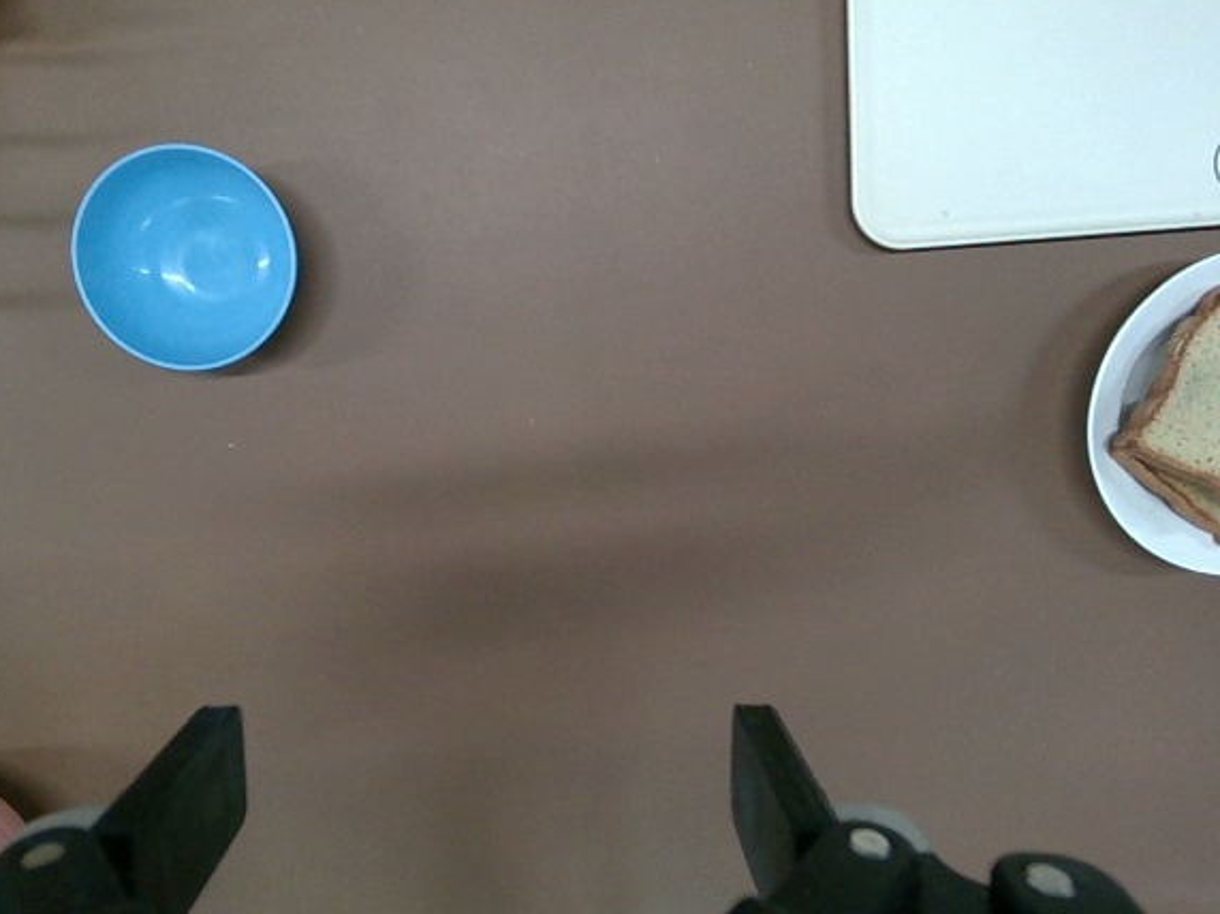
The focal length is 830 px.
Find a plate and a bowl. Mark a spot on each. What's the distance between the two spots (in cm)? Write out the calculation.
Plate: pixel (1131, 364), depth: about 54.1 cm
Bowl: pixel (182, 240), depth: about 52.9 cm
Gap across the image: about 62.4 cm
Depth gap = 54.1 - 52.9 = 1.2 cm
Straight-line distance = sqrt(gap across the image^2 + depth gap^2) = sqrt(62.4^2 + 1.2^2) = 62.4 cm
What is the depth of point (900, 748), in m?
0.594
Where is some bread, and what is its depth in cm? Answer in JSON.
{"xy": [1165, 443], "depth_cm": 51.9}
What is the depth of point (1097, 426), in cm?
54.3
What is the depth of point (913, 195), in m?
0.542
